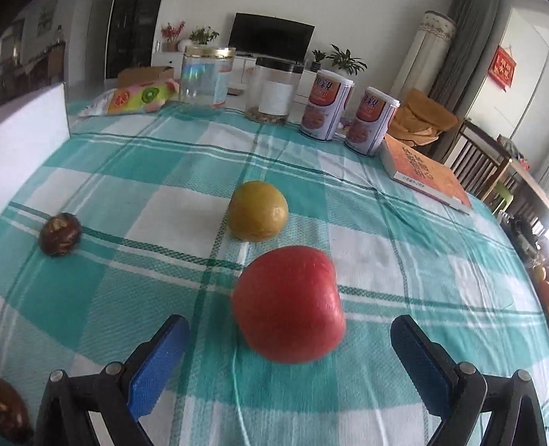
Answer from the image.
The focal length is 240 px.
Query: Tell me how far into the scene point (341, 197) sits, measured from the camera.
Options: 279 millimeters | 127 millimeters | 58 millimeters
Result: 279 millimeters
Query: Ranking point (96, 218) and point (448, 152) by distance from the camera, which comes out farther?
Options: point (96, 218) | point (448, 152)
Result: point (448, 152)
Query: camera to point (374, 211) distance pls
Options: 277 millimeters | 491 millimeters
Result: 277 millimeters
Query: Estimate the camera's range to point (103, 121).
Options: 596 millimeters | 317 millimeters
Result: 317 millimeters
Query: What distance is point (100, 205) from the camera at?
Options: 189 millimeters | 87 millimeters
Result: 189 millimeters
Query: How far apart are point (100, 205) and point (96, 218) in real space, point to point? I need it in mm.
Result: 17 millimeters
Query: Please report the distance between the lens and point (463, 145).
Options: 1583 millimeters | 3170 millimeters | 791 millimeters | 395 millimeters
Result: 1583 millimeters
